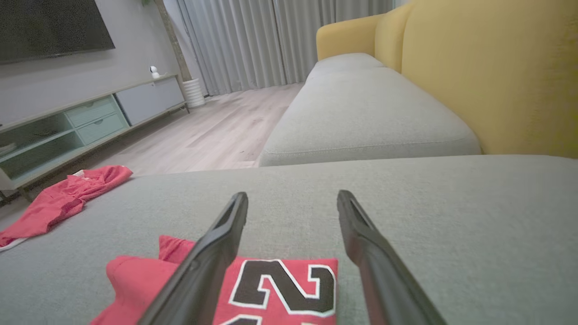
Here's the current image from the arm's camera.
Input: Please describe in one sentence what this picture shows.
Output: Two dark gripper fingers extend over a grey sofa seat with a yellow back, where two pieces of red fabric lie, with a television, a low cabinet and grey curtains in the background of the room.
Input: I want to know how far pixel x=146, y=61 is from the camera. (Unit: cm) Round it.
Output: 259
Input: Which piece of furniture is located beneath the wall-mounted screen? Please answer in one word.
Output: Cabinet
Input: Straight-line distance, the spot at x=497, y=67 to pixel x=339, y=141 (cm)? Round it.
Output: 37
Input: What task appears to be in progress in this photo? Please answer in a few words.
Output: Picking up or folding clothing
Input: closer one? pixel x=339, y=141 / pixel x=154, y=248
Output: pixel x=154, y=248
